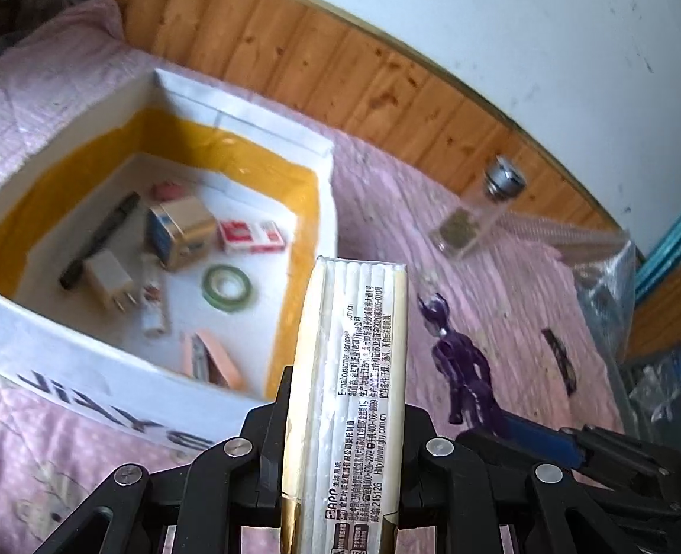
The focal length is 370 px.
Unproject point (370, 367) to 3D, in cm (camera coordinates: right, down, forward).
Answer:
(0.7, 2.0, 8.0)

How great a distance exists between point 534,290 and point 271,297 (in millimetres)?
614

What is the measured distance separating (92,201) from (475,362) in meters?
0.357

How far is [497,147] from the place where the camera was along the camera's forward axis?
728mm

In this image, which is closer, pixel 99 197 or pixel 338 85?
pixel 99 197

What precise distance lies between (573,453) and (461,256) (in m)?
0.509

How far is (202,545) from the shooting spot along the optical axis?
0.050 metres

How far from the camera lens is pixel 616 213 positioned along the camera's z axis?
819 mm

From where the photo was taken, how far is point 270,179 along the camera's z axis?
39.7cm

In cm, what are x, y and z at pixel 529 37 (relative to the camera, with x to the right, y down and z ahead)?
(38.2, -48.3, 54.7)

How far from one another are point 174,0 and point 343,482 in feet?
2.613

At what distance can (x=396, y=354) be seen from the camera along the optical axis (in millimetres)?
82

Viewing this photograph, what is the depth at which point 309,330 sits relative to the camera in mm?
84

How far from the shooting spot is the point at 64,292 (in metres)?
0.240

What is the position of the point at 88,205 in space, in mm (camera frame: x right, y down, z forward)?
(-245, -71, 290)

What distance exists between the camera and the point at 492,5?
512mm

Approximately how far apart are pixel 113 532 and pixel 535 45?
0.854 meters

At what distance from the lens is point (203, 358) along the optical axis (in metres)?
0.257

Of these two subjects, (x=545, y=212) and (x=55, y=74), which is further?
(x=545, y=212)

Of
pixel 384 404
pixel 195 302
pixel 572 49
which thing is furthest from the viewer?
pixel 572 49

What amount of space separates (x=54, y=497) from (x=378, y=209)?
55.7cm

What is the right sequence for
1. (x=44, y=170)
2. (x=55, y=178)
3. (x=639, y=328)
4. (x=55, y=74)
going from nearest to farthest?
(x=44, y=170), (x=55, y=178), (x=55, y=74), (x=639, y=328)

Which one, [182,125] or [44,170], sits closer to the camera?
[44,170]
